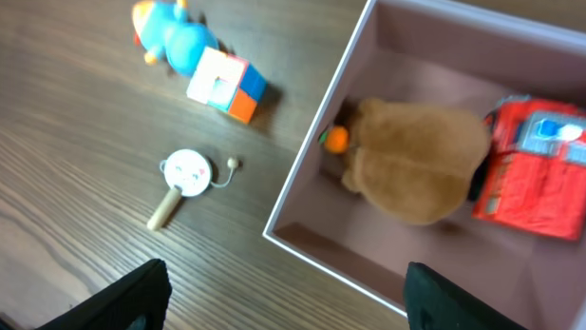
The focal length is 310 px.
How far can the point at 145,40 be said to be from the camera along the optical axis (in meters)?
0.326

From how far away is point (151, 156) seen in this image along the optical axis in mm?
355

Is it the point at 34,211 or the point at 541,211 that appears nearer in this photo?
the point at 541,211

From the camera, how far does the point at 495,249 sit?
26.1 cm

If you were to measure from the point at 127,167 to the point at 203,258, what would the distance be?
144 millimetres

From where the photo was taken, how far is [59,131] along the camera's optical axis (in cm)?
39.5

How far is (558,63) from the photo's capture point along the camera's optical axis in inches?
8.06

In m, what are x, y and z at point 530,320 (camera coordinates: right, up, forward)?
(0.163, -0.107, 0.215)

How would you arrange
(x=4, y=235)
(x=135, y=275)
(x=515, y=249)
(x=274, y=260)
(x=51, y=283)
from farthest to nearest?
(x=4, y=235) > (x=51, y=283) > (x=274, y=260) > (x=515, y=249) > (x=135, y=275)

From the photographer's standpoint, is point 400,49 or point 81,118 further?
point 81,118

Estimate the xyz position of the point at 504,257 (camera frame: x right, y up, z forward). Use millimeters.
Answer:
(176, -77, 259)

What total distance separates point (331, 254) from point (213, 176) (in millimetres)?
153

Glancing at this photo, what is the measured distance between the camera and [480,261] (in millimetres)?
263

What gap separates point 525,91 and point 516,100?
0.035m

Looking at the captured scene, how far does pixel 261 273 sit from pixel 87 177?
253 millimetres

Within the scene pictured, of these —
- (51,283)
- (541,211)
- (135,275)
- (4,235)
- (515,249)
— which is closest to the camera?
(135,275)

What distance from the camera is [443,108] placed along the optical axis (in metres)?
0.214

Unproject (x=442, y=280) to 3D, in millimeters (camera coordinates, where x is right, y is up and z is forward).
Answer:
(38, -29, 79)

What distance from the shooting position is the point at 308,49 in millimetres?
316

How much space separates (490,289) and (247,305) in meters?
0.221

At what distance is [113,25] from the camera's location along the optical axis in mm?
384

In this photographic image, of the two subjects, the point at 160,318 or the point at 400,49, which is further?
the point at 400,49

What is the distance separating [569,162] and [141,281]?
242 millimetres
